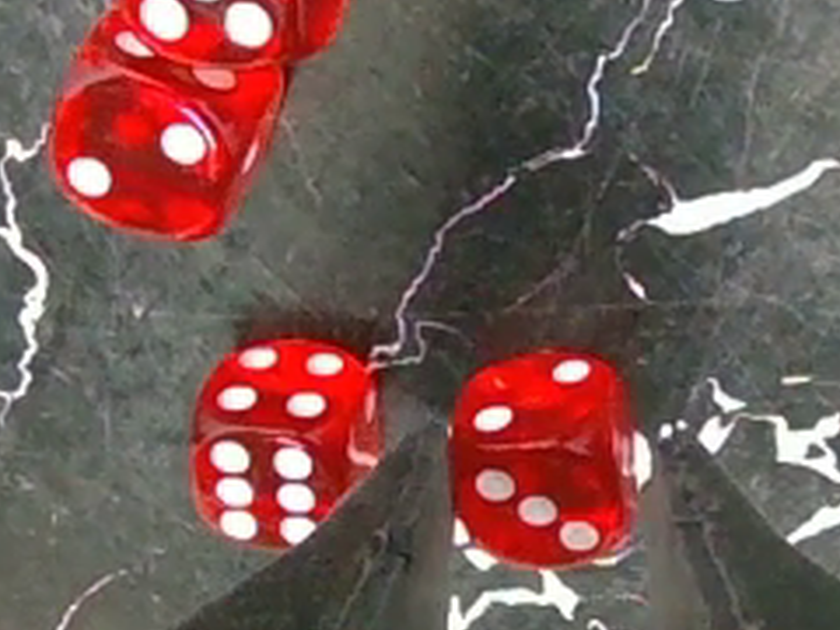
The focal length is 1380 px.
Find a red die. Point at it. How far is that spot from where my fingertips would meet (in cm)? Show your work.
Where the fingertips would meet: at (548, 466), depth ~ 14.9 cm
Red die: at (540, 425), depth ~ 14.4 cm
Ahead = object depth - fingertip depth = 14.4 - 14.9 = -0.5 cm
Right of the fingertips ~ -0.1 cm
Down from the fingertips ~ -0.5 cm
Straight-line distance = sqrt(ahead**2 + right**2 + down**2) = sqrt((-0.5)**2 + (-0.1)**2 + (-0.5)**2) = 0.7 cm
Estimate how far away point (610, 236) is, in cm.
14.6
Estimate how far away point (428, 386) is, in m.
0.160
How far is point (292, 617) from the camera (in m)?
0.092
